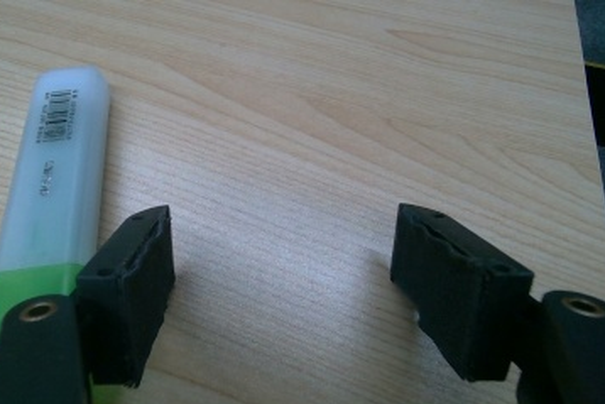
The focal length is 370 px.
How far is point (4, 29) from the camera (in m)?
0.166
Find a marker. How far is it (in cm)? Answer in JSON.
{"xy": [49, 229], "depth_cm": 9.6}
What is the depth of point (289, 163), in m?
0.127
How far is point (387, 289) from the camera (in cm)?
10.4
